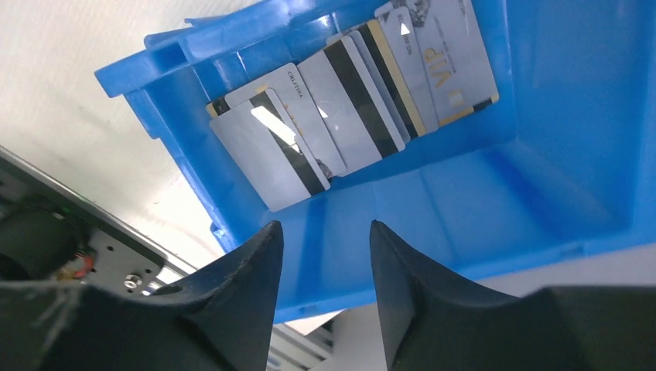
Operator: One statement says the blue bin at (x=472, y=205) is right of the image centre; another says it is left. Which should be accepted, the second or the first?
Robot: the first
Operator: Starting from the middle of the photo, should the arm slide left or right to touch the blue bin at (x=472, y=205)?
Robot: right
